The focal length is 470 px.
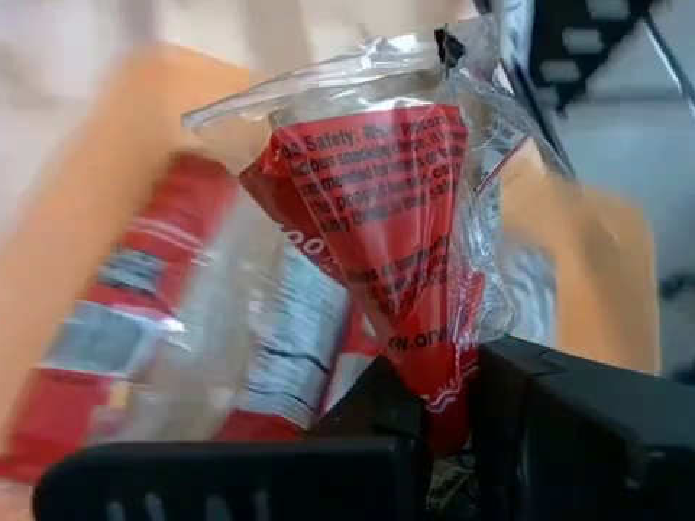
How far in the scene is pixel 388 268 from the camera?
8.2 cm

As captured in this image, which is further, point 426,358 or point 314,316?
point 314,316

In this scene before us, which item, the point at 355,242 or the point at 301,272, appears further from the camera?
the point at 301,272

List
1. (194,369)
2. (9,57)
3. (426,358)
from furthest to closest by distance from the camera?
1. (9,57)
2. (194,369)
3. (426,358)

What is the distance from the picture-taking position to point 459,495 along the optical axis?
7.8 centimetres

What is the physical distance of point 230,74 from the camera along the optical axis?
0.253m

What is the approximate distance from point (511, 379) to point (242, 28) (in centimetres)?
30.9

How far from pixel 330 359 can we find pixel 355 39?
0.229 meters

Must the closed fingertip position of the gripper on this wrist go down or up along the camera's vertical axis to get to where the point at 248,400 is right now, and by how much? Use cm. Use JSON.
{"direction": "down", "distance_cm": 3.7}

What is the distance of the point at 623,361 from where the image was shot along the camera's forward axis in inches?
8.92

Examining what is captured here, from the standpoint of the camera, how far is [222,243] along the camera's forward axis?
0.746 ft

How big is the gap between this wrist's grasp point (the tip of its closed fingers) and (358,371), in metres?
0.103

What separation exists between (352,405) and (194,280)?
0.539ft

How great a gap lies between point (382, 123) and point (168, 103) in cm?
19.7

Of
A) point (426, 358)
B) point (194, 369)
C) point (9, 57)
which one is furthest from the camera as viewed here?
point (9, 57)

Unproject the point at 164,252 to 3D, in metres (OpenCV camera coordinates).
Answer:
(-0.082, -0.004, 0.219)

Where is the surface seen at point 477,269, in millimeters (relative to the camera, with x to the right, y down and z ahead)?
(25, 2, 88)

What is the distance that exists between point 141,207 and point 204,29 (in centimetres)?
13.8

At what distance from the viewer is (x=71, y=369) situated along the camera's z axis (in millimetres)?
186

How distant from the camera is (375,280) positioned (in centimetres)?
8.2

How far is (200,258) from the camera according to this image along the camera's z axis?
8.72 inches

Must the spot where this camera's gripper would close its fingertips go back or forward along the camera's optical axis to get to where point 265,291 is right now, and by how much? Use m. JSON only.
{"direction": "forward", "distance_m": 0.113}

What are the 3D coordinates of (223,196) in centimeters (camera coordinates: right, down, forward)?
(-6.1, -3.2, 24.0)

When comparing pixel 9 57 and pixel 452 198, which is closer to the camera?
pixel 452 198

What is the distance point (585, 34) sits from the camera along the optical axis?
491mm

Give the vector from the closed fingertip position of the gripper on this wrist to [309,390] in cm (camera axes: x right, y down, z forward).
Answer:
(-3.7, 3.5, 9.4)

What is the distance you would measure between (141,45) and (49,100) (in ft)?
0.200
